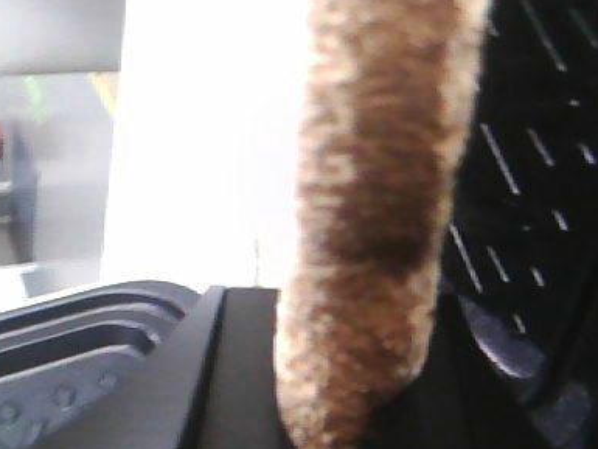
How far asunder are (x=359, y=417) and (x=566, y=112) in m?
0.077

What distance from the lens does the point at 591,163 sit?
0.132m

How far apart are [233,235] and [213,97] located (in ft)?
0.265

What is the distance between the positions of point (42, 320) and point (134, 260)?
0.375m

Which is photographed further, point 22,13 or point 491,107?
point 22,13

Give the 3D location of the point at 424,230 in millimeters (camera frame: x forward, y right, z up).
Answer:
(74, 12, -1)

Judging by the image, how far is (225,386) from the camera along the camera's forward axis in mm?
92

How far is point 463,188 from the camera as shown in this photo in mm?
164

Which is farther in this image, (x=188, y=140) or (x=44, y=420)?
(x=188, y=140)

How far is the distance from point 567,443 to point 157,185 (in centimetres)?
41.2

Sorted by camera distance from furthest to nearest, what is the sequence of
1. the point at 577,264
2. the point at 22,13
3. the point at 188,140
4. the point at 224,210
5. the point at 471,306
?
the point at 22,13 → the point at 188,140 → the point at 224,210 → the point at 471,306 → the point at 577,264

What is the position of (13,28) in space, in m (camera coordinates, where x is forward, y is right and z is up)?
(1.128, -0.419, 0.288)

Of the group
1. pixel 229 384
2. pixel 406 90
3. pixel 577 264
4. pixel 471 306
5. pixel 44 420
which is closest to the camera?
pixel 406 90

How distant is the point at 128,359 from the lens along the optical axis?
0.205 m

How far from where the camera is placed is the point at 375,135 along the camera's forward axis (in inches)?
2.68

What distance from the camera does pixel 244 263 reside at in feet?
1.320

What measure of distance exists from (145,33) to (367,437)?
0.486m

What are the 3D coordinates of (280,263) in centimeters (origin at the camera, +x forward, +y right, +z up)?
(8.0, -0.2, -0.4)

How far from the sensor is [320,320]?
79 millimetres

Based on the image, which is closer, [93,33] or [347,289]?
[347,289]

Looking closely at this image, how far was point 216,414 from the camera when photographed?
88 mm

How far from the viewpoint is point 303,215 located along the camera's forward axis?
7.4 centimetres

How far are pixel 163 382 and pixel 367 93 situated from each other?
4.1 centimetres
